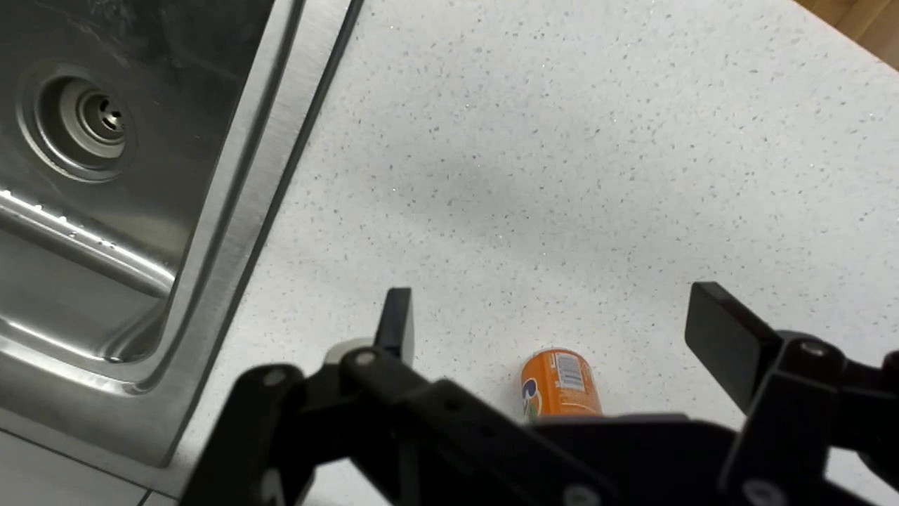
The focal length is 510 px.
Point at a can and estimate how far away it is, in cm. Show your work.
Location: (562, 383)
Opposite edges: (521, 386), (593, 380)
Size in the image = √((593 − 521)² + (386 − 380)²) = 72 px
Actual size ≈ 5.6 cm
Depth = focal length × actual size / size in the image = 510 × 5.6 / 72 = 39.7 cm
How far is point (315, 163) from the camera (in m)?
0.370
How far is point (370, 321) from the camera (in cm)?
42.5
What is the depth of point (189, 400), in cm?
45.9
